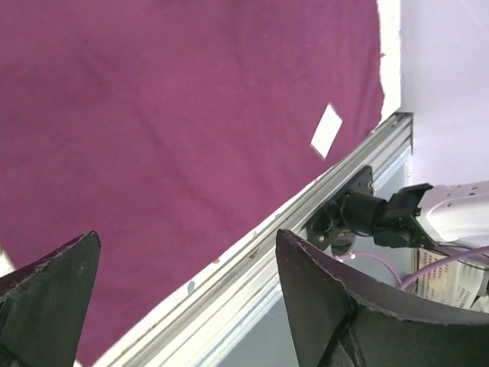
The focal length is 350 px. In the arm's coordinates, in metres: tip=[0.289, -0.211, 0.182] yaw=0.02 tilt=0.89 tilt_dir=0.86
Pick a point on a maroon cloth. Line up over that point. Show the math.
Maroon cloth: pixel (90, 100)
Where the gripper would land: (57, 168)
Gap right in the image ≈ 0.030 m
Gap up in the image ≈ 0.052 m
Image right, in the arm's axes = (cos(yaw), sin(yaw)) = (cos(0.02), sin(0.02)) = (1.000, 0.020)
Image up, in the arm's axes = (-sin(yaw), cos(yaw)) = (-0.020, 1.000)
Move = gap right * image right + gap up * image up = 0.030 * (1.000, 0.020) + 0.052 * (-0.020, 1.000) = (0.029, 0.053) m
New position = tip + move = (0.289, -0.211) + (0.029, 0.053) = (0.318, -0.158) m
Length of the move = sqrt(0.029^2 + 0.053^2) = 0.060 m
Lined up already (within 0.02 m)? 0.060 >= 0.02, so no
